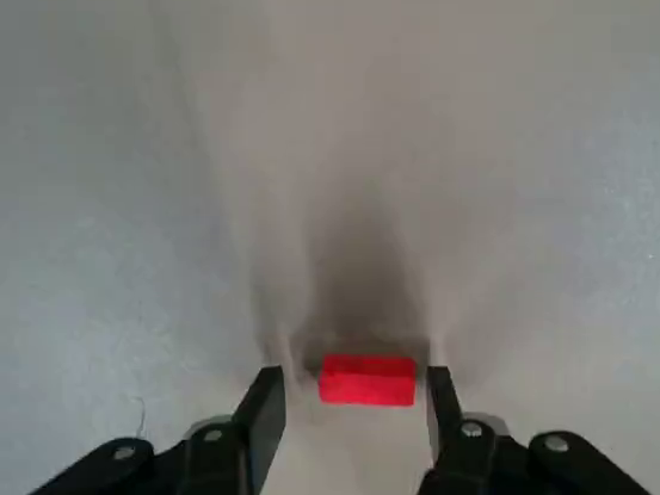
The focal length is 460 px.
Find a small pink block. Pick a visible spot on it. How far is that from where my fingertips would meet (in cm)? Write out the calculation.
Where the fingertips would meet: pixel (357, 384), depth ≈ 15.6 cm
Small pink block: pixel (370, 381), depth ≈ 15.1 cm
Forward = object depth - fingertip depth = 15.1 - 15.6 = -0.5 cm
Right of the fingertips ≈ 0.4 cm
Down from the fingertips ≈ -0.3 cm
Total distance = √(forward² + right² + down²) = √((-0.5)² + 0.4² + (-0.3)²) = 0.7 cm
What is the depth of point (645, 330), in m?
0.156
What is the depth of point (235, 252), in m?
0.154
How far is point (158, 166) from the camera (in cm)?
14.9
